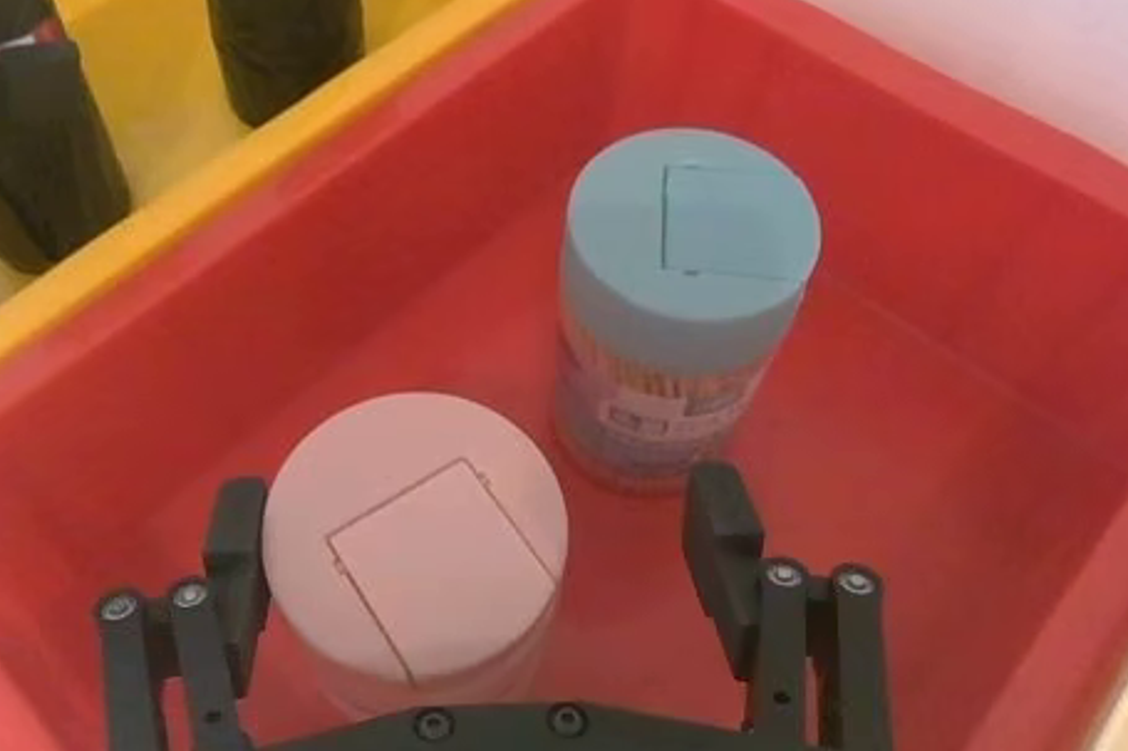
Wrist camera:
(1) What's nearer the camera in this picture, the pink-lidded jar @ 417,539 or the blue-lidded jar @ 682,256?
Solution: The pink-lidded jar.
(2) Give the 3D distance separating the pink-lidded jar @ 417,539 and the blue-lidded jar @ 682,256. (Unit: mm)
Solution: 72 millimeters.
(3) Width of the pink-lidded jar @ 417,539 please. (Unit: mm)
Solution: 50 millimeters.
